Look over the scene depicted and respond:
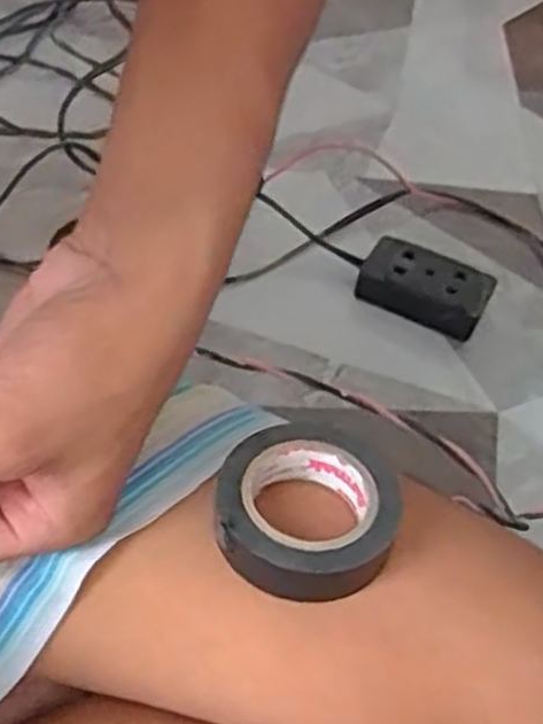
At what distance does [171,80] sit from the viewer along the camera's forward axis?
27.2cm

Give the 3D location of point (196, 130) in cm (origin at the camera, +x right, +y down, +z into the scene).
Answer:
(-2.2, -6.5, 26.1)

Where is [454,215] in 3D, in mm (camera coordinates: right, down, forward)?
(125, -99, 663)

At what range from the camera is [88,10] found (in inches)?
30.92

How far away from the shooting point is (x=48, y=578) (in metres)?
0.279

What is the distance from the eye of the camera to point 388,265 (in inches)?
22.85

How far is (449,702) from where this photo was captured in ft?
0.894

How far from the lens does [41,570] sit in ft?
0.918

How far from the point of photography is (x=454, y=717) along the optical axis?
27.2 cm

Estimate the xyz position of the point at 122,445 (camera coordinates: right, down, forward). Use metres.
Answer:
(-0.043, 0.024, 0.249)

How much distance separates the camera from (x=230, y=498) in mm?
284

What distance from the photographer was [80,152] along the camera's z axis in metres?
0.586
